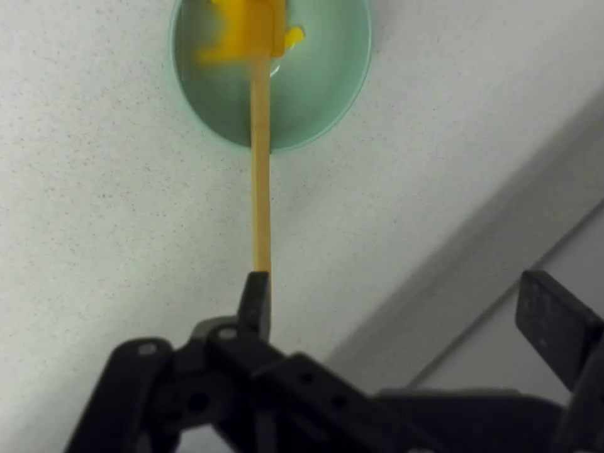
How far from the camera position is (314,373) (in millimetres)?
93

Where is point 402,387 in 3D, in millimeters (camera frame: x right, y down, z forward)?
(144, 230, 658)

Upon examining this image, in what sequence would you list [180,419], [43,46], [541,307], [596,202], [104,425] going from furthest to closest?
[596,202]
[43,46]
[541,307]
[180,419]
[104,425]

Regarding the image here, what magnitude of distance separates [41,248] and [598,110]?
732mm

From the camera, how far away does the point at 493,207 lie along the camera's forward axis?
68.2 centimetres

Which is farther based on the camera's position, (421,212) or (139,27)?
(421,212)

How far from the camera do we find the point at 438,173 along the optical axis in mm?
617

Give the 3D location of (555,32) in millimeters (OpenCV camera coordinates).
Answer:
(313, -240, 569)

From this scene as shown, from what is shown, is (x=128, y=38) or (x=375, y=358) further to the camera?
(x=375, y=358)

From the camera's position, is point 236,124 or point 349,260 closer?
point 236,124

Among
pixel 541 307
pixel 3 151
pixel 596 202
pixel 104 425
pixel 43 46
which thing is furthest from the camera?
pixel 596 202

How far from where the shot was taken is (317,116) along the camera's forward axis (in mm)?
443

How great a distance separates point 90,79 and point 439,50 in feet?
1.198

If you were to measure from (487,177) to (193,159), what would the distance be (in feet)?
1.373

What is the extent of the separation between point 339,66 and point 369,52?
0.106ft

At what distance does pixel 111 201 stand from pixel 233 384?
0.402 m

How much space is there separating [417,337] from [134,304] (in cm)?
39.6

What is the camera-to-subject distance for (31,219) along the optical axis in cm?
44.2

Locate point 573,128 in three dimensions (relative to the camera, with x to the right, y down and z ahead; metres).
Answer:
(0.388, -0.141, 0.659)

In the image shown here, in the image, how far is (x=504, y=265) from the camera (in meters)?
0.649

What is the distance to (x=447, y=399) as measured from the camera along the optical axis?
0.094 meters

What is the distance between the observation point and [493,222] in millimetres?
685

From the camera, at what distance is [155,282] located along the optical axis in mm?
535
